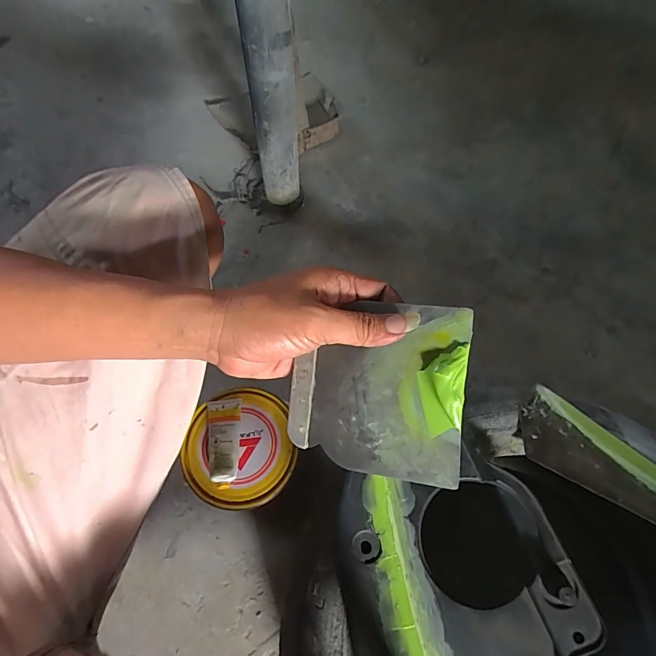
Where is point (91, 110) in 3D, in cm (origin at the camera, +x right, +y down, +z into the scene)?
(-59.4, -54.5, 101.6)

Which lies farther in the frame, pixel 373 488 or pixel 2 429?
pixel 373 488

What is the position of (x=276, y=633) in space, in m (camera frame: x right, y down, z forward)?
(-0.073, 0.428, 0.568)

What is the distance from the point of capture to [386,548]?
0.41 meters

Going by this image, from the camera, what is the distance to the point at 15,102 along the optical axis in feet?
3.37

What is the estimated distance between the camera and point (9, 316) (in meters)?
0.27

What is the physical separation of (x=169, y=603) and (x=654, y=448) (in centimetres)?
66.6

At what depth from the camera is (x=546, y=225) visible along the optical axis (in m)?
0.84

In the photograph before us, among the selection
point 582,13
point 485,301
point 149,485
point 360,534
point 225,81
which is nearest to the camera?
point 149,485

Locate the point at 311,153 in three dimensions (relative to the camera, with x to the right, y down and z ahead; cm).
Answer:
(-3.7, -39.8, 92.1)

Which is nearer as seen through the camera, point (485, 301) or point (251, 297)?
point (251, 297)

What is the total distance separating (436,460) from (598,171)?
937mm

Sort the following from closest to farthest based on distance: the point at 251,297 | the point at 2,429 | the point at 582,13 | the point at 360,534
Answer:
1. the point at 251,297
2. the point at 2,429
3. the point at 360,534
4. the point at 582,13

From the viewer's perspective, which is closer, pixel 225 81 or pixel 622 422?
pixel 622 422

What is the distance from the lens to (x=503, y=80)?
113.7cm

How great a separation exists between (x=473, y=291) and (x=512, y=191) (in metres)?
0.26

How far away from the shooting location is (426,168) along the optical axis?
3.082 feet

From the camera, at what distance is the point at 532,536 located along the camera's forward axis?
0.42 meters

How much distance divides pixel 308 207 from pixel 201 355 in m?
0.63

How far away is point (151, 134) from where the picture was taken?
1.01m

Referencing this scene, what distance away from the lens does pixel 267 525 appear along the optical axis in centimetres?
61.7

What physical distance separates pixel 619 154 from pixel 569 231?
0.28 meters

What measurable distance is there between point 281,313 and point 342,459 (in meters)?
0.11
